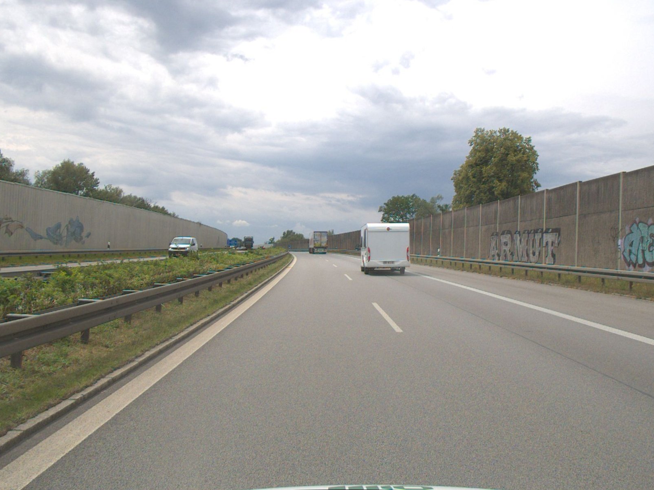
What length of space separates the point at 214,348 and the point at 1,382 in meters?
3.79

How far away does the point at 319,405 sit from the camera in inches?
247

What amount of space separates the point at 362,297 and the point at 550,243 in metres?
16.6

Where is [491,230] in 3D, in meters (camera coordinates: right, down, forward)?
(10.75, -0.92, 42.81)

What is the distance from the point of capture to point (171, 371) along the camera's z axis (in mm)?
8160

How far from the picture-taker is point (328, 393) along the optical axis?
6.84 metres

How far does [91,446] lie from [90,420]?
2.58 feet

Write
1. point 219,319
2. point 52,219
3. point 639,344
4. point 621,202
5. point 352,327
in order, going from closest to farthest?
point 639,344, point 352,327, point 219,319, point 621,202, point 52,219

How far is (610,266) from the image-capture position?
26.2 meters

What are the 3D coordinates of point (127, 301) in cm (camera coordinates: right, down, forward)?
(-284, 76, 951)

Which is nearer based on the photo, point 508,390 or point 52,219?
point 508,390

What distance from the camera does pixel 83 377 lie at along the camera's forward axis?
7122 millimetres

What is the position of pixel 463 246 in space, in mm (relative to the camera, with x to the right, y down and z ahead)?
(10379, 114, 49792)

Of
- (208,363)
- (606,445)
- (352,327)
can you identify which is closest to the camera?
(606,445)

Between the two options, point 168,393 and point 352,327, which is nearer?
point 168,393

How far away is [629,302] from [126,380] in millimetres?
14374

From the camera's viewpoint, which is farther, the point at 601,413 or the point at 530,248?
the point at 530,248

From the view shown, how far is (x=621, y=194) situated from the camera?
2543 cm

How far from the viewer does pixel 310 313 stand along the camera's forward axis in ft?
49.4

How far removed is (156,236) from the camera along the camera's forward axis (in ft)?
246

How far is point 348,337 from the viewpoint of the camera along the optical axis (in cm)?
1116

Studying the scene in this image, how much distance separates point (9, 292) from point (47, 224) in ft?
129

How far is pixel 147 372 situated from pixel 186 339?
9.43 feet
